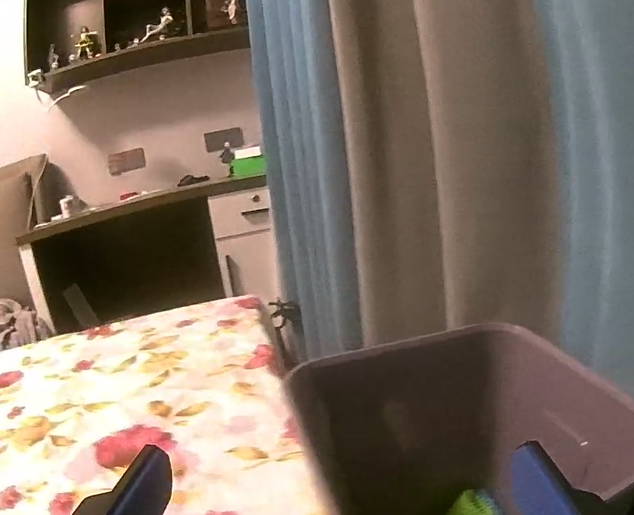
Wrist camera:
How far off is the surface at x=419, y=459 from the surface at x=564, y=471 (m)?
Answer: Approx. 0.150 meters
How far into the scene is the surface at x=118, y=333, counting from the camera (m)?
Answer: Approx. 0.621 meters
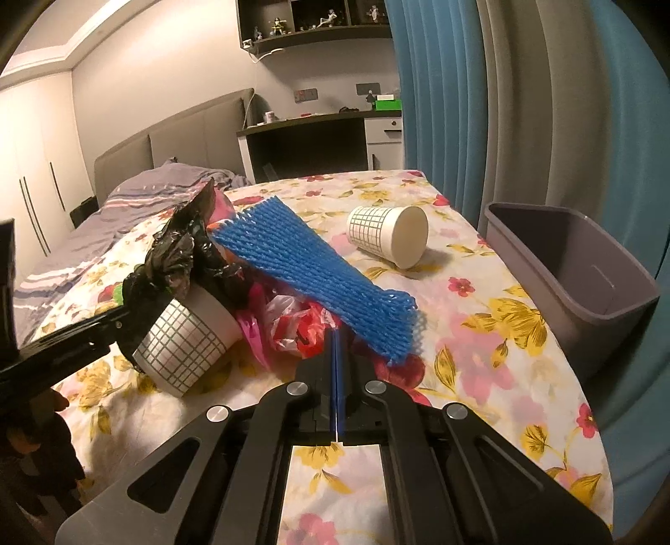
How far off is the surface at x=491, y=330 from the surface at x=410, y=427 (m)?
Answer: Approx. 0.175 meters
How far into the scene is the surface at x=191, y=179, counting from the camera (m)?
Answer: Approx. 1.450 meters
